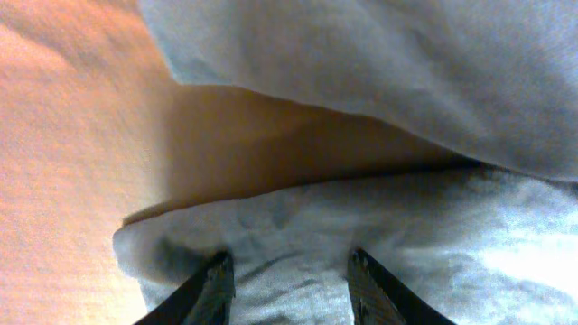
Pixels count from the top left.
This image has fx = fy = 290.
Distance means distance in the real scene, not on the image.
Between the point at 395,139 and the point at 536,106, the distance is 0.04 m.
The point at 395,139 appears at a camera distance of 0.10 m.
The camera depth at the point at 360,153 is 0.10 m.
The point at 381,227 appears at a camera distance of 0.10 m.
Of the point at 522,161 and the point at 199,301, the more distant from the viewpoint is the point at 522,161.
The z-distance from the camera to the point at 107,169 is 0.09 m.
The estimated depth of the point at 536,106 from the camera is 0.09 m.
